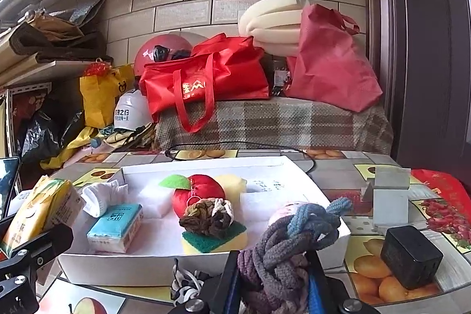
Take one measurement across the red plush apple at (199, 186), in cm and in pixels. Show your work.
Physical span ≈ 5.6 cm
Opposite edges: (172, 198), (214, 180)
Apparent span = √((214 - 172)² + (198 - 180)²) = 46 px
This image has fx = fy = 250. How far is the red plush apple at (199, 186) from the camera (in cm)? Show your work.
Distance = focal length · physical span / apparent span = 250 · 5.6 / 46 = 30.4 cm
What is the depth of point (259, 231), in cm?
29.9
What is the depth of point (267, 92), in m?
0.729
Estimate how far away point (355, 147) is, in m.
0.689
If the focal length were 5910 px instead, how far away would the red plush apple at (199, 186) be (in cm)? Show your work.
Distance = focal length · physical span / apparent span = 5910 · 5.6 / 46 = 719.5 cm
